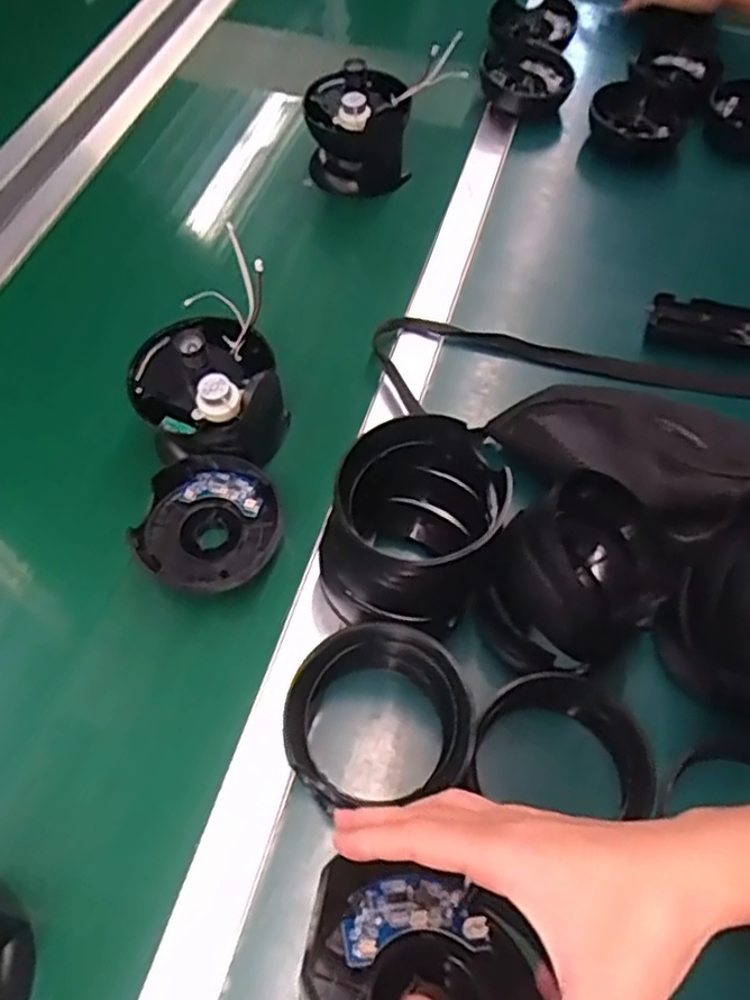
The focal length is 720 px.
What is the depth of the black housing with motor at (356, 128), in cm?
79.2
